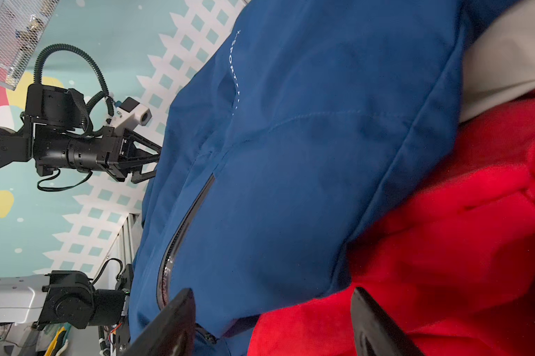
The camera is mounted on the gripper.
Give me the in-plane correction for aiming the gripper at the beige garment at 523,43. Answer in centimetres. Digits only. Count right and up as positive. (Use 'can't see it' if it's out of view.)

[11.3, 9.0]

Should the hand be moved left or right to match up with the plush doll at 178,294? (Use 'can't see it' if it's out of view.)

can't see it

